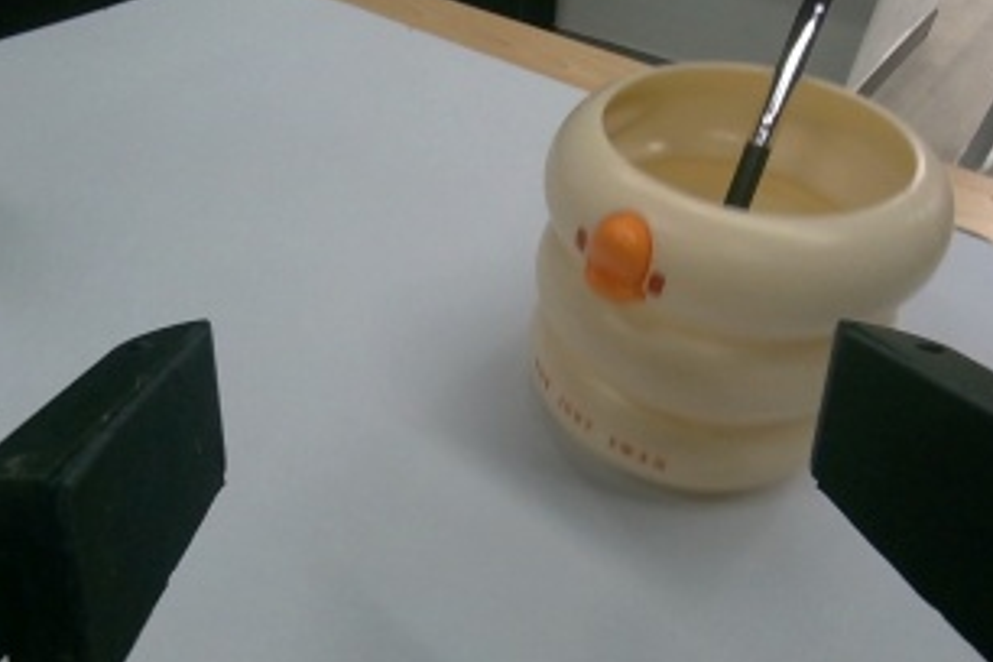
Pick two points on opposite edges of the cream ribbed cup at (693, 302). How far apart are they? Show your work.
Physical size: about 12.7 cm
Edge pixels: (614, 463), (805, 80)
Size in the image = sqrt((805 - 614)^2 + (463 - 80)^2) = 428 px
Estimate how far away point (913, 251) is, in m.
0.17
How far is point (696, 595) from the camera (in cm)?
19.6
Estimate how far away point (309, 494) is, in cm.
22.1
